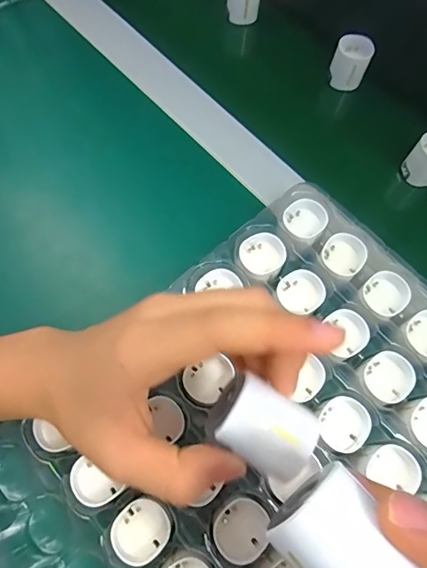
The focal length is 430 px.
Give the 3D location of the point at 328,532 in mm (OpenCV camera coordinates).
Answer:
(30, 66, 115)

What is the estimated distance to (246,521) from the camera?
0.799ft

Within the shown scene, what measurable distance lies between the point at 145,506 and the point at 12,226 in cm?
37.7

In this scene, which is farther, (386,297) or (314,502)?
(386,297)

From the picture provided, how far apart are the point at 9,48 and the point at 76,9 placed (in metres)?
0.075

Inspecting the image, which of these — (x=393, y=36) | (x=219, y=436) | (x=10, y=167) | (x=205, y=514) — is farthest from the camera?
(x=393, y=36)

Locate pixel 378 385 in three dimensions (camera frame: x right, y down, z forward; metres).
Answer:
(0.104, 0.064, 0.274)

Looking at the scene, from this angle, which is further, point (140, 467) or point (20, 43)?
point (20, 43)

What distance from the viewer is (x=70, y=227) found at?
53.5 cm

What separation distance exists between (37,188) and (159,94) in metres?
0.181

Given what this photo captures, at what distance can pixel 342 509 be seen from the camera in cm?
11.6

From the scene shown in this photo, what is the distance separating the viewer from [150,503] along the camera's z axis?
246 mm

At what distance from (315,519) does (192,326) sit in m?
0.069

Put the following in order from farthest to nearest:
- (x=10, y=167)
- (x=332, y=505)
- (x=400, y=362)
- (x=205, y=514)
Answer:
(x=10, y=167) → (x=400, y=362) → (x=205, y=514) → (x=332, y=505)

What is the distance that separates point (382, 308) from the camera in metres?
0.289

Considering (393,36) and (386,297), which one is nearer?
(386,297)

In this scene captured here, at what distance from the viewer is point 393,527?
0.107 meters

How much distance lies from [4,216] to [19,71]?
0.525 ft

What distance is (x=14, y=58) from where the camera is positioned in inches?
15.81

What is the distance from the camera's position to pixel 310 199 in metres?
0.301

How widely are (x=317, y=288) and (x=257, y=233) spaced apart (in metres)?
0.054

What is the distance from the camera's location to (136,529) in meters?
0.239

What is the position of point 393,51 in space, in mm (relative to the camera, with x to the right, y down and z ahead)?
(243, -315, 587)
